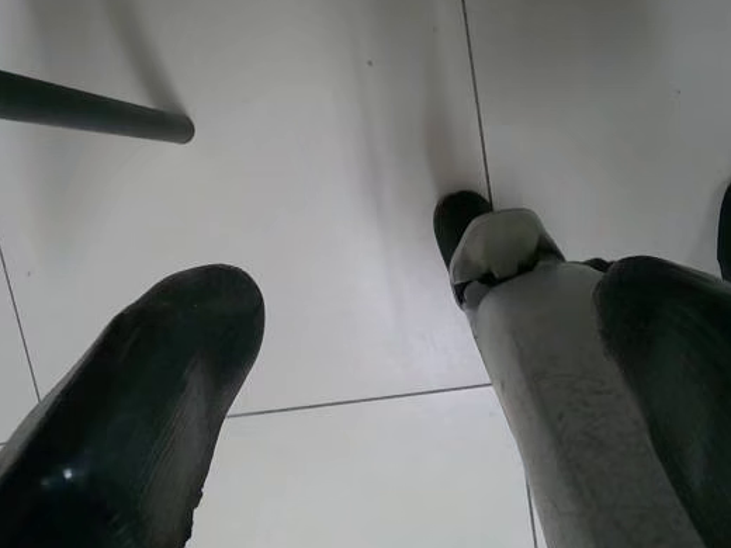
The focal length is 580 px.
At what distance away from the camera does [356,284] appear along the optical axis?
0.627 metres

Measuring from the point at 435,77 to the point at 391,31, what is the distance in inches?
2.56

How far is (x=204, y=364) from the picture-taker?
0.076 metres

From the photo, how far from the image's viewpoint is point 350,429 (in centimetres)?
68.5

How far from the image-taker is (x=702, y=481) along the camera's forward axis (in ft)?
0.238

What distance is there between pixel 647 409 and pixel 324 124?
21.74 inches

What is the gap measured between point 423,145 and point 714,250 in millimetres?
321

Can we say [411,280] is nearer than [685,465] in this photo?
No

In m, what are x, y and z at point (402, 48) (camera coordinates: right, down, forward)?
(0.038, -0.233, 0.578)

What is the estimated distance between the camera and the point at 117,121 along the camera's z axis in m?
0.481

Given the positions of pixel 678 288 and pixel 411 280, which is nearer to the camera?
pixel 678 288

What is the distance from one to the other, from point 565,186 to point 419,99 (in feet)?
0.581

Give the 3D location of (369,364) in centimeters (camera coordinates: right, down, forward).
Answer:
(0.4, 10.0, 63.7)

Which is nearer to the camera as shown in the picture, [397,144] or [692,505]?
[692,505]

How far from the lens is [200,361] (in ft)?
0.247

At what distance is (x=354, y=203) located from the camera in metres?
0.614

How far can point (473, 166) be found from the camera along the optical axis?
59.1cm

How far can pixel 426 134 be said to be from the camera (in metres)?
0.591

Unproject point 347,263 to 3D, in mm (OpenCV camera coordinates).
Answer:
(-19, -12, 625)

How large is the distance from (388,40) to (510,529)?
566mm

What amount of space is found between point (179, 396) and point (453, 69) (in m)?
0.566
